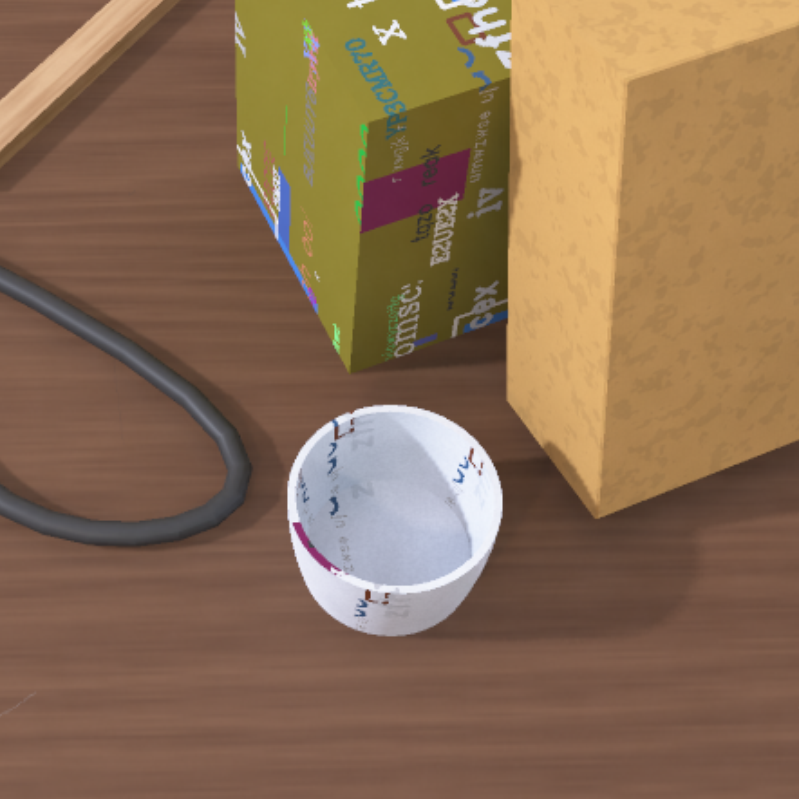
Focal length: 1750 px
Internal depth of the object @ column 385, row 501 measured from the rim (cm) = 2.5 cm
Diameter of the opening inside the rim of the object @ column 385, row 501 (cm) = 4.2 cm
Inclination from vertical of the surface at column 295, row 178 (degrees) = 0 degrees
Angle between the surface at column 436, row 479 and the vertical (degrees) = 10 degrees
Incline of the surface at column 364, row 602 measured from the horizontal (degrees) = 86 degrees
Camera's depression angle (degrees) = 57 degrees
